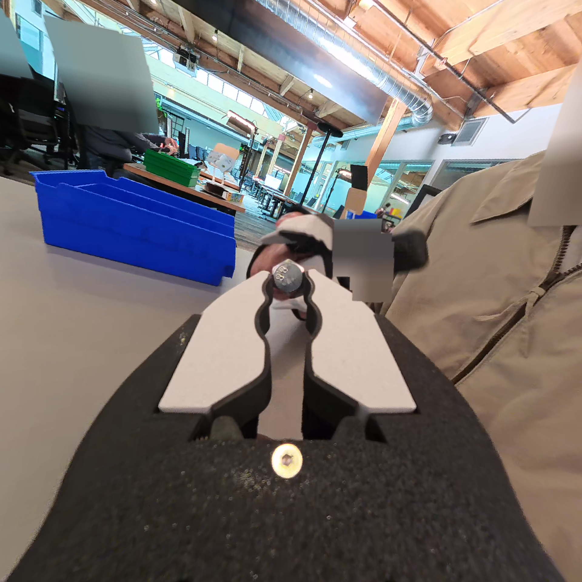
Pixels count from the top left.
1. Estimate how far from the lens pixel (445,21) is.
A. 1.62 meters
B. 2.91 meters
B. 2.91 meters
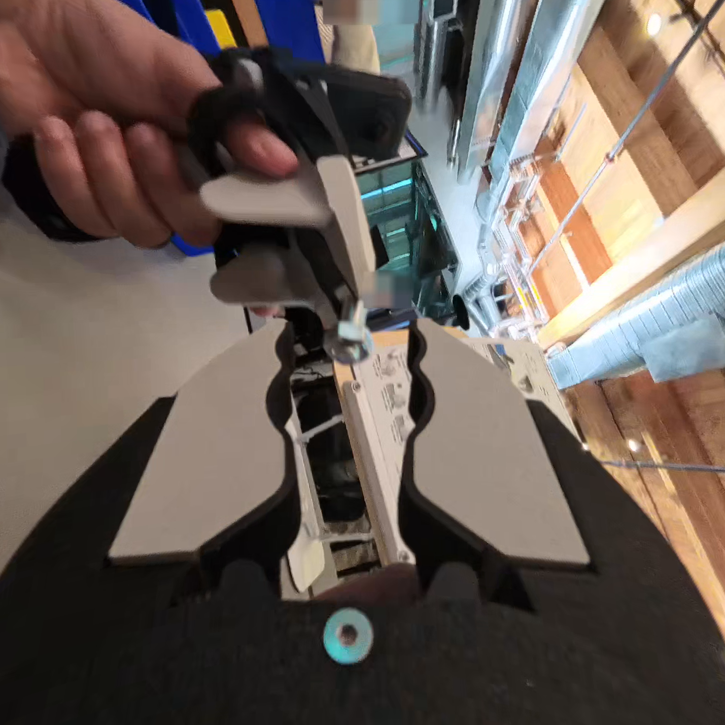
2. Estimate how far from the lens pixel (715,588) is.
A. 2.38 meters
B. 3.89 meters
B. 3.89 meters
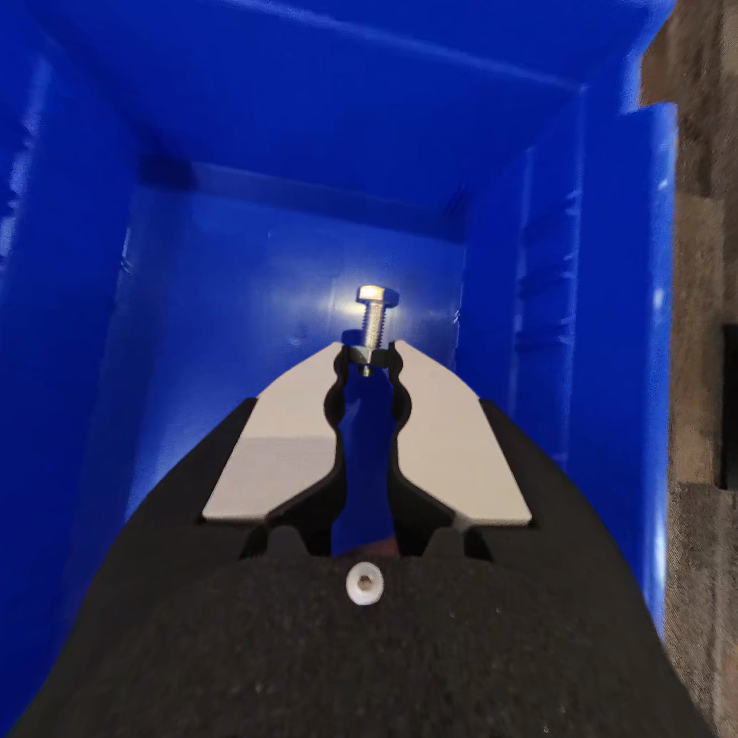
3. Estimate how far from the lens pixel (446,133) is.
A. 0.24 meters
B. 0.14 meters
B. 0.14 meters
